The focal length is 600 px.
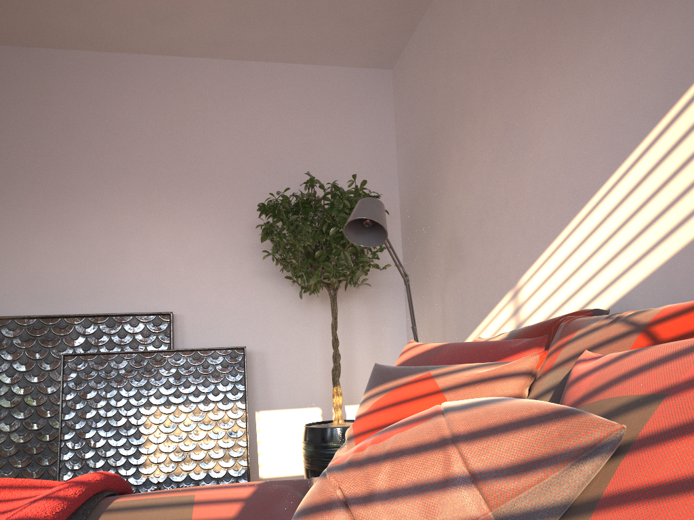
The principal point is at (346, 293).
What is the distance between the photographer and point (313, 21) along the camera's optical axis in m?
3.56

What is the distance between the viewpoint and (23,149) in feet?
11.9

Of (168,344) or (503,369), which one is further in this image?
(168,344)

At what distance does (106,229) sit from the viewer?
367 centimetres

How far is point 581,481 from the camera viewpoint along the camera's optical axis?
32.1 inches

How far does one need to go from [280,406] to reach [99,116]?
214cm

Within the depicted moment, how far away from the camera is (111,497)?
1712 millimetres

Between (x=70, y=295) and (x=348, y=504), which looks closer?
(x=348, y=504)

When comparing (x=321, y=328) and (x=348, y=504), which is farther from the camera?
(x=321, y=328)

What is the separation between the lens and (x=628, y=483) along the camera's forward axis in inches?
30.3

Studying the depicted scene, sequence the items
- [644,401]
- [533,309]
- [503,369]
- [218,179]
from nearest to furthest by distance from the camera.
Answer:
[644,401] → [503,369] → [533,309] → [218,179]

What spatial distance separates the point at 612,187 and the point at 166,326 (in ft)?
8.57

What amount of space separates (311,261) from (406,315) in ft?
3.07

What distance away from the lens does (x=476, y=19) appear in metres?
2.87

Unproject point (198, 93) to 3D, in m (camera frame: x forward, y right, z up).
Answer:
(3.89, -0.96, 1.30)

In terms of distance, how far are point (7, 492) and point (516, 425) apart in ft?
4.86

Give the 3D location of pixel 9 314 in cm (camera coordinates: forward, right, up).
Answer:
(350, -196, -13)

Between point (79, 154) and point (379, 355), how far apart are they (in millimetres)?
2259

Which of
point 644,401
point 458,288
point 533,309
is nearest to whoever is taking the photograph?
point 644,401

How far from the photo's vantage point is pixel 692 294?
161 cm

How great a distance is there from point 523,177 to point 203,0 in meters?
2.08

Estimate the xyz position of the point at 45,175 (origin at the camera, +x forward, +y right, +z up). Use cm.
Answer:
(363, -182, 71)

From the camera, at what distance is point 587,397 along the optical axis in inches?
42.4
